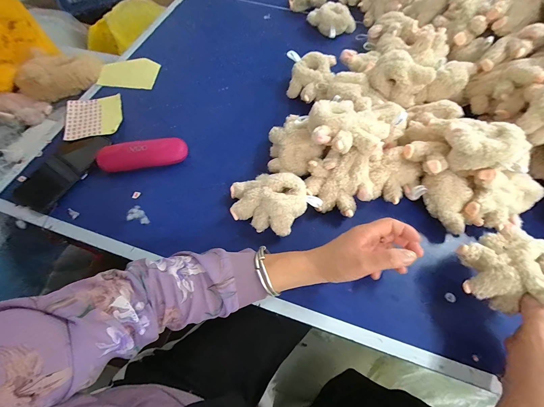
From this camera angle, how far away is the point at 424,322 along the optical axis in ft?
1.15

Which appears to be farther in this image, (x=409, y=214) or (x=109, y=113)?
(x=109, y=113)

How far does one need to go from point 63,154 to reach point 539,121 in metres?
0.78

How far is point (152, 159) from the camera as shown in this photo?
441mm

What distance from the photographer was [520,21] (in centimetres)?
46.2

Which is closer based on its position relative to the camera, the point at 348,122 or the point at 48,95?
the point at 348,122

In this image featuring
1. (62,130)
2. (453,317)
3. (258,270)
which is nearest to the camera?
(258,270)

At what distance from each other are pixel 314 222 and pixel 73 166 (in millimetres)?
432

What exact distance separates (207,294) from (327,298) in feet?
0.56

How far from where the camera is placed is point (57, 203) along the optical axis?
408 millimetres

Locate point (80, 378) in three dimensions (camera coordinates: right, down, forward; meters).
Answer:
(-0.171, 0.156, 0.221)

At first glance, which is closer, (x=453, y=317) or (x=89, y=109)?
(x=453, y=317)

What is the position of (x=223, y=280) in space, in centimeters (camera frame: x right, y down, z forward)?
(-5.9, 9.4, 30.4)

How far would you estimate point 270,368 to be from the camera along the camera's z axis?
43.2 centimetres

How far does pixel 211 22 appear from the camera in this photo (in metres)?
0.70

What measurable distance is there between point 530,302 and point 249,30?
0.78m

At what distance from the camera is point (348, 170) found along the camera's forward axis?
391mm

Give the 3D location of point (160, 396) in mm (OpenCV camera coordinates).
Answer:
(-163, 283, 364)

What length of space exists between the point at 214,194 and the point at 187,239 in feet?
0.29

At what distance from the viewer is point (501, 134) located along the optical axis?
34.6 cm

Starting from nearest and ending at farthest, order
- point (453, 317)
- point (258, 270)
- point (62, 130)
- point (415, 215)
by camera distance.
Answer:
point (258, 270), point (453, 317), point (415, 215), point (62, 130)

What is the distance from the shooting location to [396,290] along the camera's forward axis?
0.37 meters

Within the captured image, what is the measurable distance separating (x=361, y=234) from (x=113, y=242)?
14.45 inches
